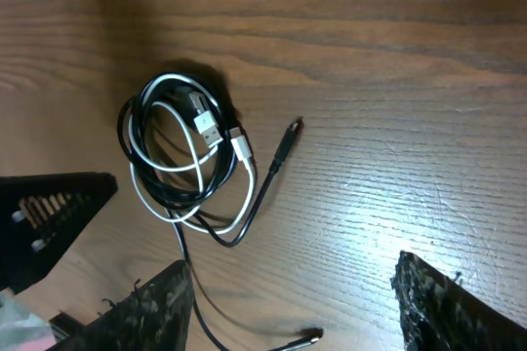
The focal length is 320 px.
Tell me the sideways offset of the coil near column 182, row 156 relative to the end effector. (in inches) Answer: left by 4 in
Teleop check — nudging the hand 10 in forward, would it still be short of the coil near column 182, row 156? Answer: no
